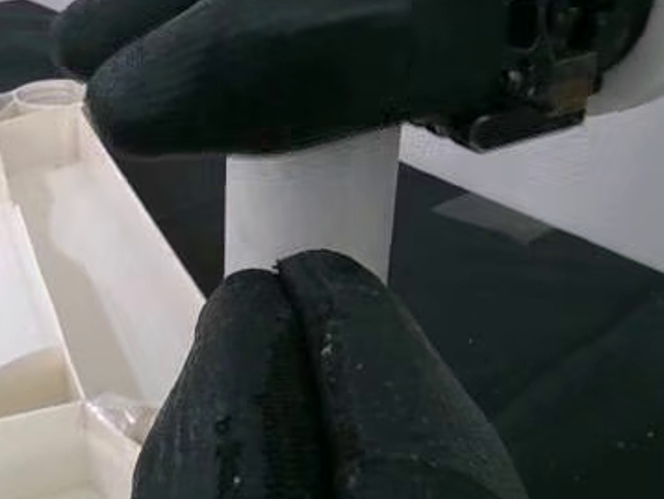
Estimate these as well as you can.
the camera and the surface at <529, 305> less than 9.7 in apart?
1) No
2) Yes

1

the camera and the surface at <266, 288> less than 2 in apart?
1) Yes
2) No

2

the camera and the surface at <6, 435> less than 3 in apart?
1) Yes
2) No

2

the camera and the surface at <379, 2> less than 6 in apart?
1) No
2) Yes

2

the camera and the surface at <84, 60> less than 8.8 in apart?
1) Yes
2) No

1

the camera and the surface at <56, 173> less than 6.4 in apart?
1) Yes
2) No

2

